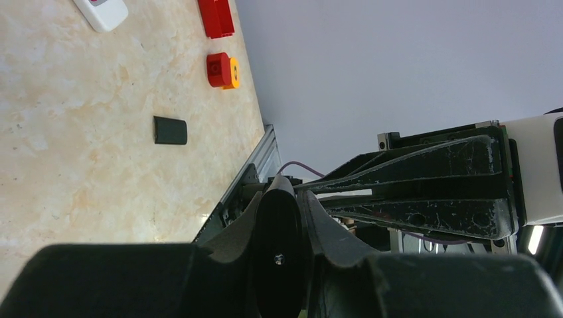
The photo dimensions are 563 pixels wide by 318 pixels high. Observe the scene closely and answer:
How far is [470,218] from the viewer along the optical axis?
6.14 inches

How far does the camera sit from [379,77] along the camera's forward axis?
0.76m

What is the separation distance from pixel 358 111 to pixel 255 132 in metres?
0.30

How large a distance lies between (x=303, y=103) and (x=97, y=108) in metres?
0.59

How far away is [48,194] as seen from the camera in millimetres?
265

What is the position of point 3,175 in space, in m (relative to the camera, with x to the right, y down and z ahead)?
(-0.232, 0.014, 0.233)

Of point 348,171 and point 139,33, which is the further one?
point 139,33

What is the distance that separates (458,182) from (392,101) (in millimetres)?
664

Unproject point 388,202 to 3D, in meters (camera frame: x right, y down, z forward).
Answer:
(0.064, 0.027, 0.178)

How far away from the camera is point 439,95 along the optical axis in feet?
2.44

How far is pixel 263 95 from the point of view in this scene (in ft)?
2.80

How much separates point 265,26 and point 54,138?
607mm

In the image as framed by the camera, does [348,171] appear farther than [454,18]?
No

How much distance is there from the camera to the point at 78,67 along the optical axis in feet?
0.97

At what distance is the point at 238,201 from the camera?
631 mm

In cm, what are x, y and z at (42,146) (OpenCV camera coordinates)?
(-22.5, -1.1, 26.2)

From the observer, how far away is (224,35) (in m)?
0.57

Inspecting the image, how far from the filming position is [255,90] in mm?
850

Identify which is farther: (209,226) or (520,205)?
(209,226)

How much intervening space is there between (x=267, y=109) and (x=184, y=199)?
18.85 inches

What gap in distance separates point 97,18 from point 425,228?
37.3 centimetres

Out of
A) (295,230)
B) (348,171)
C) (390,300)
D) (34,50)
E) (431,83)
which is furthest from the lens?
(431,83)

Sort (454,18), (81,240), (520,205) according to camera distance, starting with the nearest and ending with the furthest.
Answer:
(520,205)
(81,240)
(454,18)
